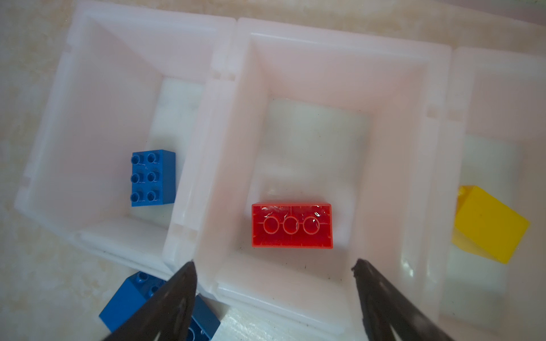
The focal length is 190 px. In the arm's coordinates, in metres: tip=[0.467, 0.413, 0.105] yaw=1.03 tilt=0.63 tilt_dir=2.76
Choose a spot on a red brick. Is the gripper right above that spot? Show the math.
Red brick: pixel (292, 225)
Spot straight below the gripper: (283, 246)
Offset right in the picture ≈ 0.007 m
Offset up in the picture ≈ 0.015 m
Picture right, in the arm's axes = (cos(yaw), sin(yaw)) = (cos(1.03), sin(1.03)) = (0.515, 0.857)
Picture up, in the arm's axes = (-sin(yaw), cos(yaw)) = (-0.857, 0.515)
Move = offset right × picture right + offset up × picture up = 0.007 × (0.515, 0.857) + 0.015 × (-0.857, 0.515) = (-0.009, 0.014) m
Goal = tip + move = (0.467, 0.413) + (-0.009, 0.014) = (0.458, 0.427) m
Distance to move = √((-0.009)² + 0.014²) = 0.017 m
Lined up (within 0.02 m)? 0.017 < 0.02, so yes
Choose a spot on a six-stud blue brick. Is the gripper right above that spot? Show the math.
Six-stud blue brick: pixel (153, 177)
Spot straight below the gripper: (283, 246)
Offset right in the picture ≈ -0.117 m
Offset up in the picture ≈ 0.052 m
Picture right, in the arm's axes = (cos(yaw), sin(yaw)) = (cos(1.03), sin(1.03)) = (0.515, 0.857)
Picture up, in the arm's axes = (-sin(yaw), cos(yaw)) = (-0.857, 0.515)
Move = offset right × picture right + offset up × picture up = -0.117 × (0.515, 0.857) + 0.052 × (-0.857, 0.515) = (-0.105, -0.073) m
Goal = tip + move = (0.467, 0.413) + (-0.105, -0.073) = (0.362, 0.340) m
Distance to move = √((-0.105)² + (-0.073)²) = 0.128 m
Lined up (within 0.02 m)? 0.128 ≥ 0.02, so no
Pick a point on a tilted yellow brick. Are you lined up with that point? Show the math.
Tilted yellow brick: pixel (490, 224)
Spot straight below the gripper: (283, 246)
Offset right in the picture ≈ 0.141 m
Offset up in the picture ≈ 0.019 m
Picture right, in the arm's axes = (cos(yaw), sin(yaw)) = (cos(1.03), sin(1.03)) = (0.515, 0.857)
Picture up, in the arm's axes = (-sin(yaw), cos(yaw)) = (-0.857, 0.515)
Move = offset right × picture right + offset up × picture up = 0.141 × (0.515, 0.857) + 0.019 × (-0.857, 0.515) = (0.056, 0.131) m
Goal = tip + move = (0.467, 0.413) + (0.056, 0.131) = (0.523, 0.544) m
Distance to move = √(0.056² + 0.131²) = 0.142 m
Lined up (within 0.02 m)? 0.142 ≥ 0.02, so no
